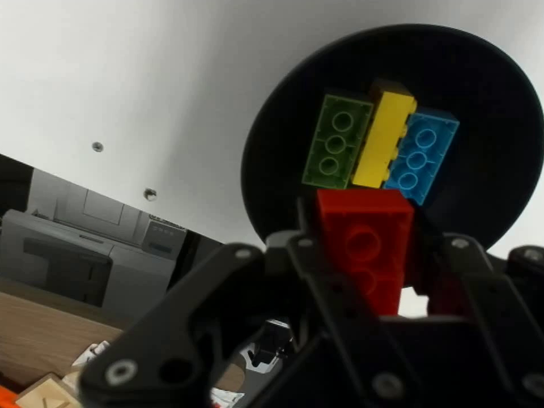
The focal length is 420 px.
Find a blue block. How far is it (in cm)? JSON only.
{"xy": [433, 123], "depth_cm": 25.6}
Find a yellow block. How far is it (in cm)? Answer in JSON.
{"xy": [398, 103], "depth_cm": 24.0}
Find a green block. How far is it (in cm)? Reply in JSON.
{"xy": [345, 115], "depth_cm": 25.0}
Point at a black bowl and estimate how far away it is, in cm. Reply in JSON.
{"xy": [463, 80], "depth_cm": 23.6}
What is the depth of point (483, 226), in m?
0.28
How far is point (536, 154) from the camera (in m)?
0.24
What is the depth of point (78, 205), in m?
1.06
